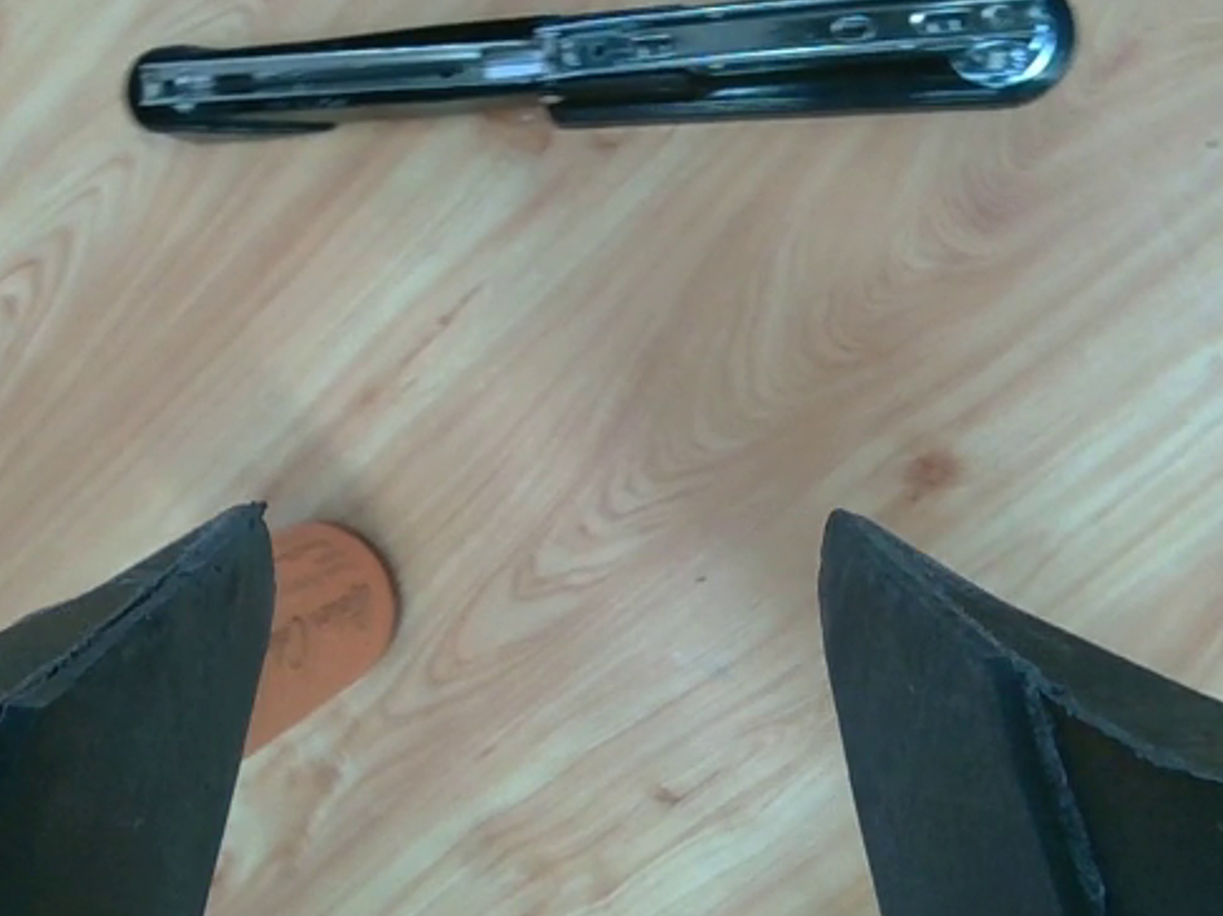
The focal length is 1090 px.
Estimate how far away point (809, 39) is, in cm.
29.7
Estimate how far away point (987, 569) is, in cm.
31.9
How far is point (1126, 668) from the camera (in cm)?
9.2
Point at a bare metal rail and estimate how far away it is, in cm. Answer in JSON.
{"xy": [602, 51], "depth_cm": 31.3}
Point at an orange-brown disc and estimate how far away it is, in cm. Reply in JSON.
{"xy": [323, 620], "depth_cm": 30.9}
